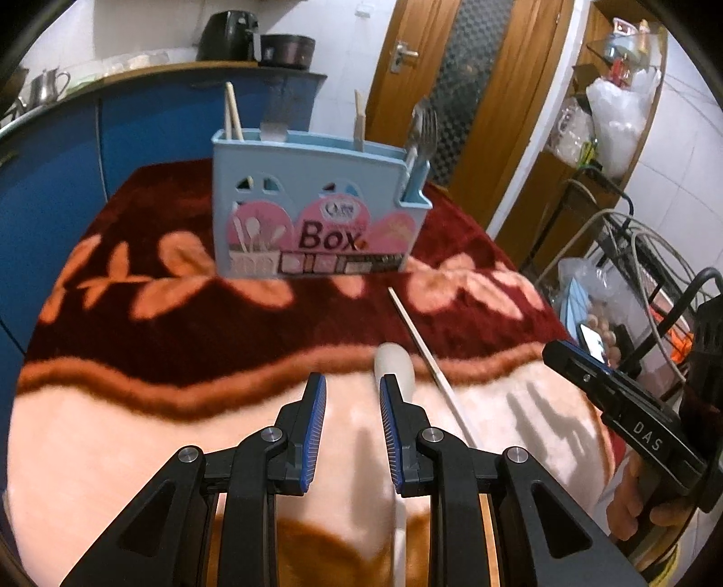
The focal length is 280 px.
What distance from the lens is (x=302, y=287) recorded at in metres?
0.227

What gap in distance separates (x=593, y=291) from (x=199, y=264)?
703 millimetres

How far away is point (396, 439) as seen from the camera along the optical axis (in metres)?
0.078

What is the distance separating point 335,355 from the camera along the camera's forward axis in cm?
18.8

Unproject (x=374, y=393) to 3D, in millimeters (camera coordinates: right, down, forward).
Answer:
(12, 55, 175)

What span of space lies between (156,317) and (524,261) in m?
0.726

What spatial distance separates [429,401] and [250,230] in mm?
178

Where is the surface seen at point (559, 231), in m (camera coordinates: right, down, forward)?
(0.486, -0.186, 0.518)

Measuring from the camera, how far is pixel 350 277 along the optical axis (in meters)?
0.251

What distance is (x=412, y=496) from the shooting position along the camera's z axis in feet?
0.212

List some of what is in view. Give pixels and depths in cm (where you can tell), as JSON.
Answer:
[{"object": "light blue utensil box", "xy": [316, 203], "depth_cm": 19.3}, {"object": "white spoon", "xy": [397, 366]}, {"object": "single pale chopstick", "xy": [424, 347], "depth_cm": 20.4}]

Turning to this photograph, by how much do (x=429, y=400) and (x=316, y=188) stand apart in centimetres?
16.8

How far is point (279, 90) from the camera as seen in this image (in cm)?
86.7

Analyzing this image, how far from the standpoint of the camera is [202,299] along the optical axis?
193 mm

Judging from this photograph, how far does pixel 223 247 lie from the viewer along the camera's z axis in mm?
201

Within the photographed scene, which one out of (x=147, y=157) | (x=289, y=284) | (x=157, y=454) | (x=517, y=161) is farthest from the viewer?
(x=517, y=161)

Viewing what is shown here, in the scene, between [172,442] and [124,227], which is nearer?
[172,442]

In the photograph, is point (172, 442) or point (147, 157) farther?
point (147, 157)
